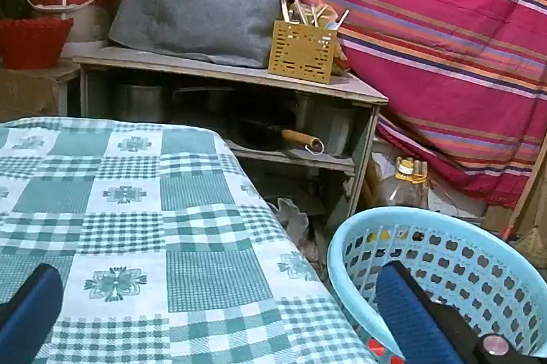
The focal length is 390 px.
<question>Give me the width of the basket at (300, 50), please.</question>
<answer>0.148 meters</answer>
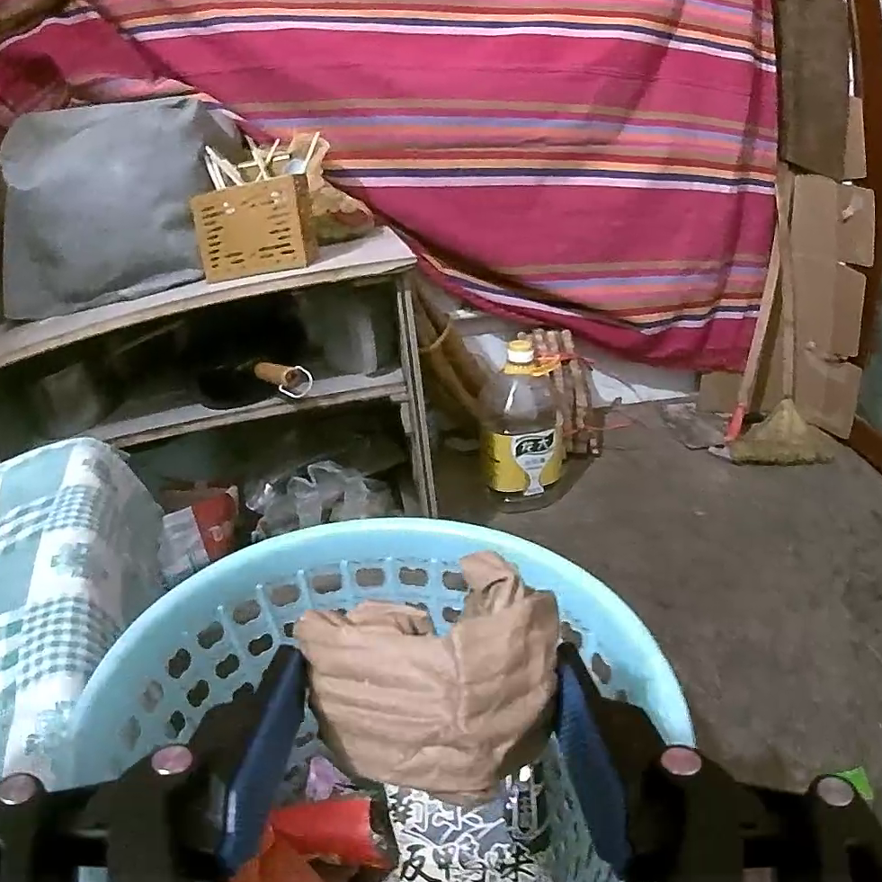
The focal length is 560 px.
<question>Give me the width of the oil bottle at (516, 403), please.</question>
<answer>0.152 meters</answer>
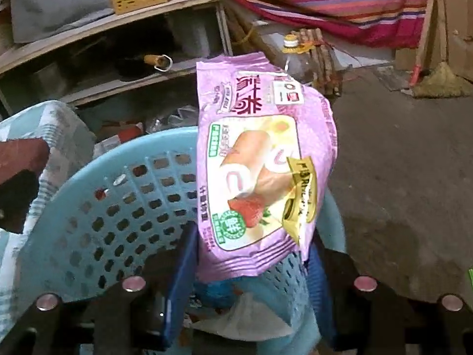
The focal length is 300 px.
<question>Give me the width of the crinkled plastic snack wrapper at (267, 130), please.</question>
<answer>0.056 meters</answer>
